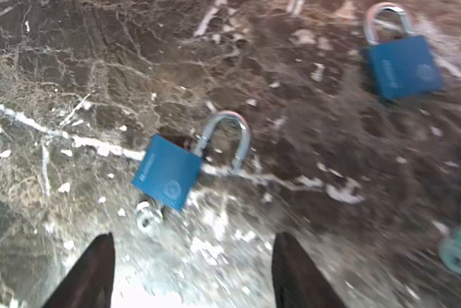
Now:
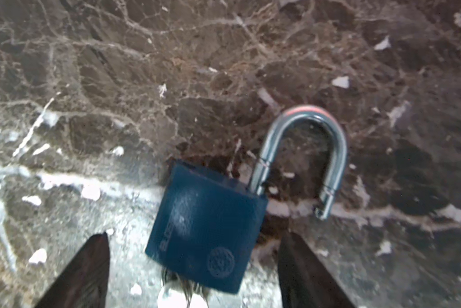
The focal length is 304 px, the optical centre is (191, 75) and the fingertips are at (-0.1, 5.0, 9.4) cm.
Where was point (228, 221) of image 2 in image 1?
[179, 167]
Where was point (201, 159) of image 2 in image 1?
[170, 137]
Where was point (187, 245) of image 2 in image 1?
[155, 178]
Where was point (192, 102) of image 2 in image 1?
[169, 104]
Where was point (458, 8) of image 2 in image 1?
[314, 70]
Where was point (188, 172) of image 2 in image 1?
[161, 139]
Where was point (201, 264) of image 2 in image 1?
[162, 190]
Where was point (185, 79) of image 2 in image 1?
[167, 91]
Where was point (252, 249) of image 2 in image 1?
[191, 187]
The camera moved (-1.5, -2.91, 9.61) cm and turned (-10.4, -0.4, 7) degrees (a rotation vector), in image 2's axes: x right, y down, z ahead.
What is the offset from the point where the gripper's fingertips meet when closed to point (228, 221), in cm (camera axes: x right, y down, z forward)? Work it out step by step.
In image 1: (179, 167)
Lens distortion: small
With the camera's turn undone = (179, 167) rotated by (10.4, 0.4, -7) degrees = (189, 110)
Disparity in y = 110 - 221 = -111 px
Pixels from centre = 110 - 75 = 35 px
Depth = (focal length * move down - pixels from centre * move ahead) / disparity = (304 * (-2.91) - 35 * 9.61) / (-111) = (-884.64 - 336.35) / (-111) = -1220.99 / (-111) = 11.0 cm
Right of the camera ~ 1.3 cm
Down from the camera ~ 4.9 cm
From the fingertips = (right, down, depth) - fingertips = (1.3, 4.9, 11.0) - (-0.1, 5.0, 9.4) = (1.4, -0.1, 1.6) cm
Between the fingers? maybe
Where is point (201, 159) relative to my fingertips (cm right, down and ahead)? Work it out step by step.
In image 1: (170, 137)
Lens distortion: small
With the camera's turn undone = (170, 137) rotated by (10.4, 0.4, -7) degrees = (177, 83)
Disparity in y = 83 - 159 = -76 px
Pixels from centre = 83 - 75 = 8 px
Depth = (focal length * move down - pixels from centre * move ahead) / disparity = (304 * (-2.91) - 8 * 9.61) / (-76) = (-884.64 - 76.88) / (-76) = -961.52 / (-76) = 12.7 cm
Right of the camera ~ 0.4 cm
Down from the camera ~ 3.2 cm
From the fingertips = (right, down, depth) - fingertips = (0.4, 3.2, 12.7) - (-0.1, 5.0, 9.4) = (0.5, -1.8, 3.3) cm
Between the fingers? no
